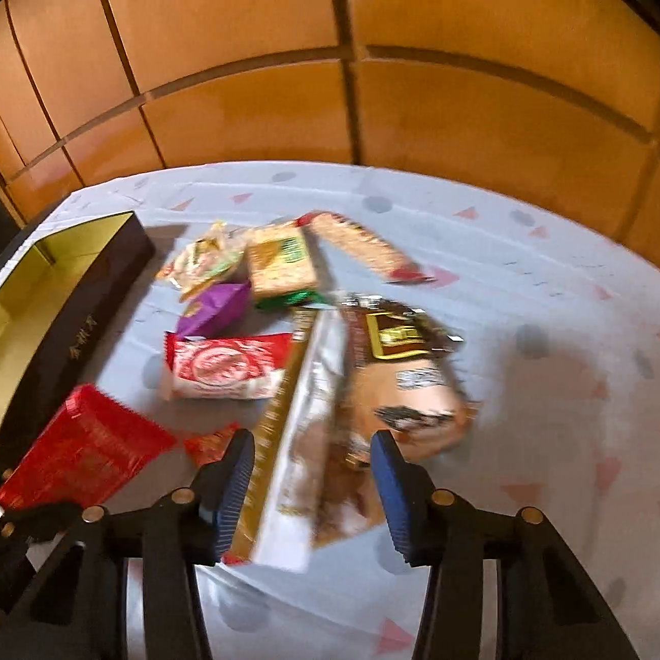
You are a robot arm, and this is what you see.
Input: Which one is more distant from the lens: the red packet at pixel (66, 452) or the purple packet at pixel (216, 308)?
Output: The purple packet.
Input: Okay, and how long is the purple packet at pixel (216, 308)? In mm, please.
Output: 57 mm.
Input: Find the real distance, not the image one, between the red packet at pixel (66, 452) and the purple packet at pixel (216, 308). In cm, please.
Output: 12.6 cm.
